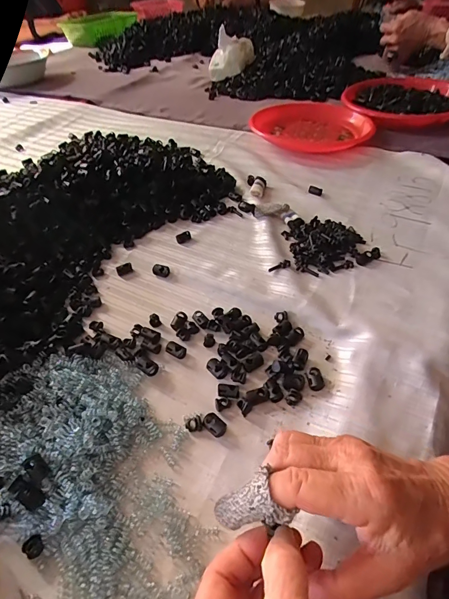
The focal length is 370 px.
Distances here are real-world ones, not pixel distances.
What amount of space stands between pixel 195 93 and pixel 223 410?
32.69 inches

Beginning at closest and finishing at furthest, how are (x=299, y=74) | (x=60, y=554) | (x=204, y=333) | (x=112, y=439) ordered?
1. (x=60, y=554)
2. (x=112, y=439)
3. (x=204, y=333)
4. (x=299, y=74)

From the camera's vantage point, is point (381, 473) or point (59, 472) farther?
point (59, 472)

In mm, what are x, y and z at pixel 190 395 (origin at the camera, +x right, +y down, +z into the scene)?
(-31, 88, 341)

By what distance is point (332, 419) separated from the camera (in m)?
0.311

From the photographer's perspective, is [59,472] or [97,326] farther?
[97,326]

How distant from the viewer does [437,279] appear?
39.8 cm

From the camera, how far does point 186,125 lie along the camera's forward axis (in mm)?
756

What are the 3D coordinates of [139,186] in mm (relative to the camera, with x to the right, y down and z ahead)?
(-123, -164, 538)

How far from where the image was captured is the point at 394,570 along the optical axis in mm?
192

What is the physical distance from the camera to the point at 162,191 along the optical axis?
540 mm

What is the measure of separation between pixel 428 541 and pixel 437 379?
0.165 meters

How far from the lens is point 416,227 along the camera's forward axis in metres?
0.455

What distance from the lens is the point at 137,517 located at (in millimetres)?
269

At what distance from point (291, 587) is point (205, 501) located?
113 mm

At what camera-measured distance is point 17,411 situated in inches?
11.84

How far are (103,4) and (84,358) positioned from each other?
2.417 meters

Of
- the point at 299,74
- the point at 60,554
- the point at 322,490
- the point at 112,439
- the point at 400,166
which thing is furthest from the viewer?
the point at 299,74

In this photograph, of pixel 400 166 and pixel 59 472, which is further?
pixel 400 166

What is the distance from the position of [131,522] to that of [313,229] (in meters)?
0.373

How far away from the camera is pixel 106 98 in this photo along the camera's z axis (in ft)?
3.050

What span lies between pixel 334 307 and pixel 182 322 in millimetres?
162

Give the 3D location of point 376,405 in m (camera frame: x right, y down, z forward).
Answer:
(0.129, 0.090, 0.316)
